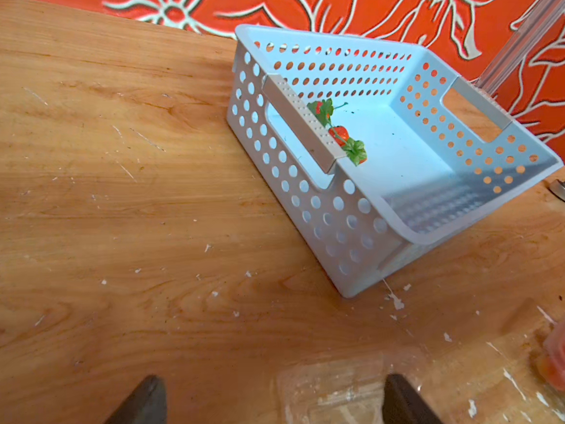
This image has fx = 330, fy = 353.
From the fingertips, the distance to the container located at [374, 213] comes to 11.3 cm.
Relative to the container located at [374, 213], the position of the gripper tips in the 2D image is lower.
